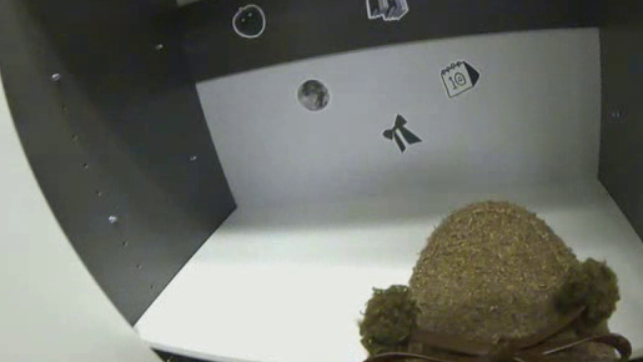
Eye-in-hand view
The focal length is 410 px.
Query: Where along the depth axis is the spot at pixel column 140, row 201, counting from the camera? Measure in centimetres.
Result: About 40.2 centimetres.
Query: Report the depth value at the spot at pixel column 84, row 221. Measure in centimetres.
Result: About 32.0 centimetres.
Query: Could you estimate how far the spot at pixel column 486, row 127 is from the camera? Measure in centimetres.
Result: About 43.7 centimetres.
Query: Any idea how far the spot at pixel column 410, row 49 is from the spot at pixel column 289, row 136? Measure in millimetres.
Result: About 200 millimetres.
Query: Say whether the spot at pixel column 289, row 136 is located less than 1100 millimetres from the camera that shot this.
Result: Yes.
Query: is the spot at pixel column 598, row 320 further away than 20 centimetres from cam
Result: No.
